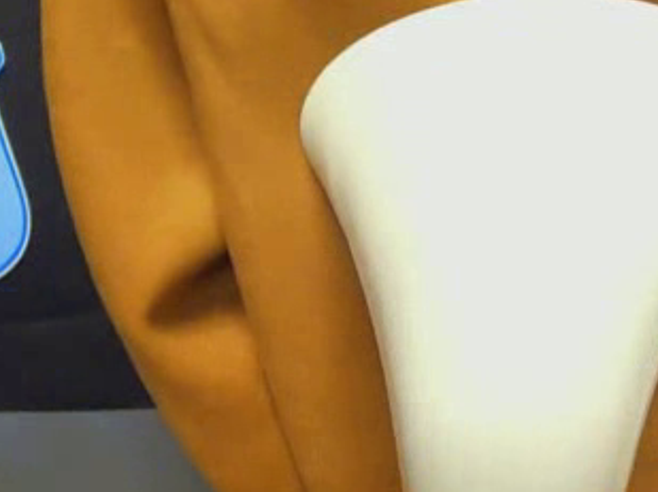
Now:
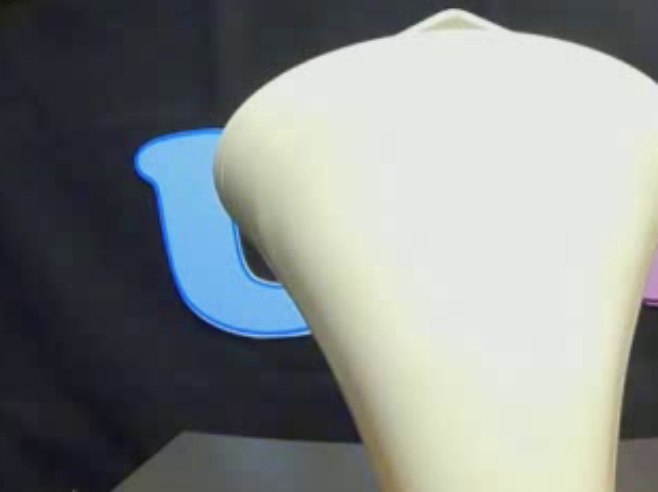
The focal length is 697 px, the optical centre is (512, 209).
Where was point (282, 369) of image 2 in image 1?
out of view
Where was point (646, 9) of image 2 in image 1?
out of view
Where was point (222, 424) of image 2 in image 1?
out of view
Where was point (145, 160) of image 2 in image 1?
out of view
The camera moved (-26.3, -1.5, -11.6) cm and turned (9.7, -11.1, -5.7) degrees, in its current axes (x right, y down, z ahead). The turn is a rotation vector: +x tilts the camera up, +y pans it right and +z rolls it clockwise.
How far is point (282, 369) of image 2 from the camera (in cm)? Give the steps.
In image 1: out of view, so can't triangulate
Depth by eye ≈ 88.8 cm
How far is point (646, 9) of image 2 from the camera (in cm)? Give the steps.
In image 1: out of view, so can't triangulate
Depth by eye ≈ 83.8 cm
